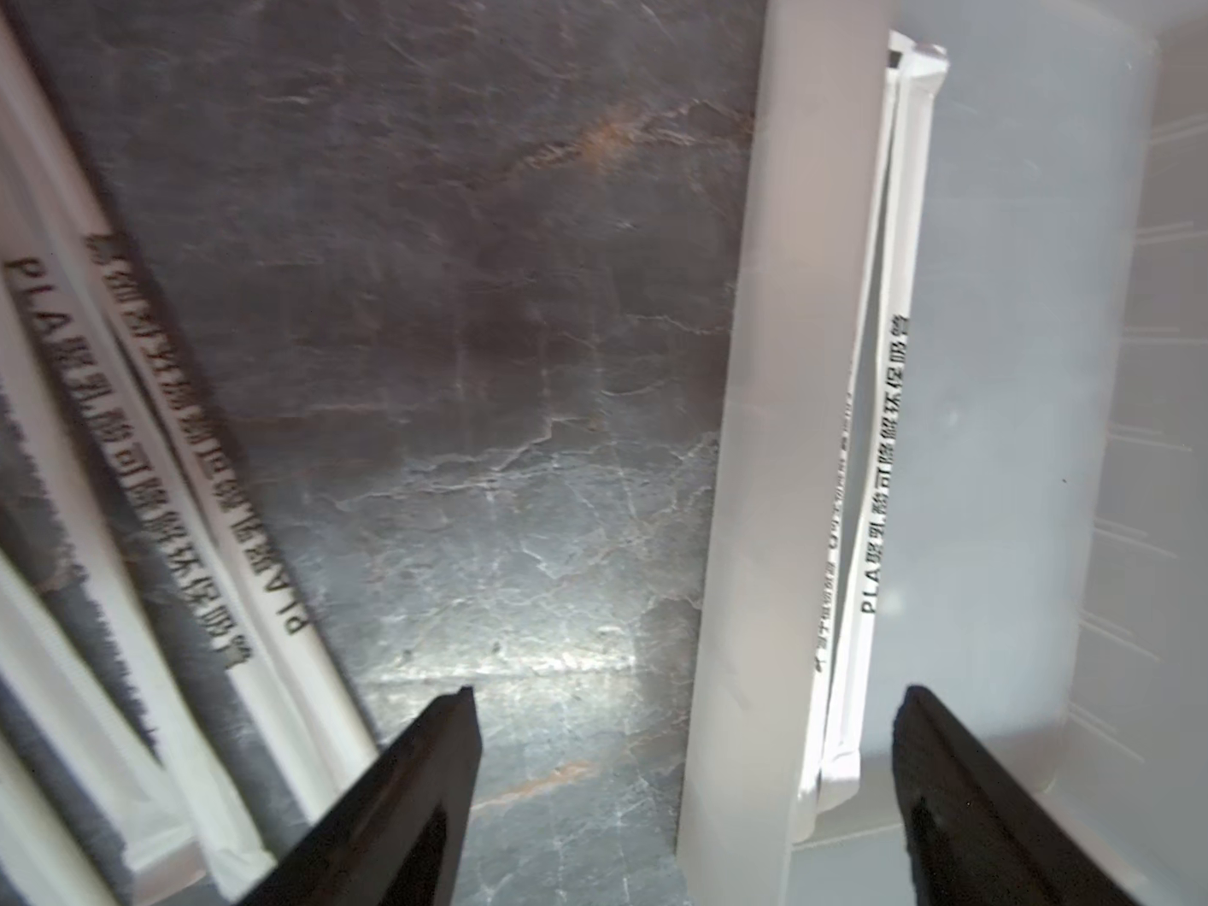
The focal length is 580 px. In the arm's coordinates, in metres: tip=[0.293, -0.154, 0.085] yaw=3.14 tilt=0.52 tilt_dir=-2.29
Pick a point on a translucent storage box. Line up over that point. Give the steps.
Translucent storage box: pixel (1140, 17)
Where the gripper would land: (588, 559)
Gap right in the picture ≈ 0.203 m
Gap up in the picture ≈ 0.167 m
Picture right, in the arm's axes = (cos(yaw), sin(yaw)) = (cos(3.14), sin(3.14)) = (-1.000, 0.002)
Picture up, in the arm's axes = (-sin(yaw), cos(yaw)) = (-0.002, -1.000)
Move = gap right × picture right + gap up × picture up = 0.203 × (-1.000, 0.002) + 0.167 × (-0.002, -1.000) = (-0.203, -0.167) m
Goal = tip + move = (0.293, -0.154) + (-0.203, -0.167) = (0.090, -0.321) m
Length of the move = √((-0.203)² + (-0.167)²) = 0.263 m
Lined up already (within 0.02 m)? 0.263 ≥ 0.02, so no
